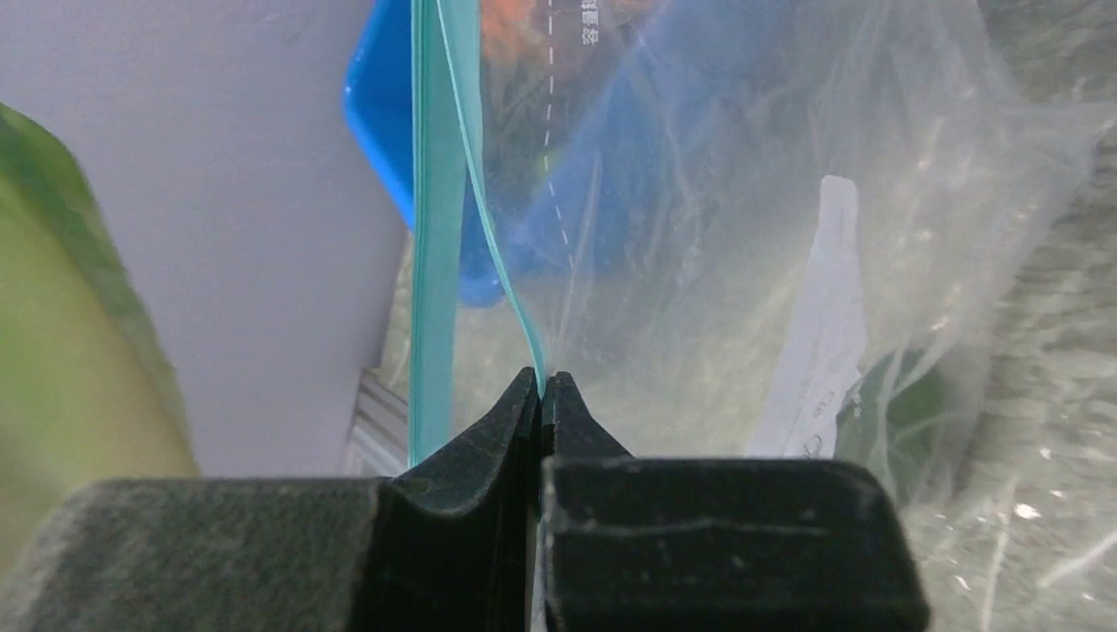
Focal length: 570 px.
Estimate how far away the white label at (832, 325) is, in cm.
30.8
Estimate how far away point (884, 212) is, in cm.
31.4
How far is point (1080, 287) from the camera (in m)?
0.26
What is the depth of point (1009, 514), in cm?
26.8
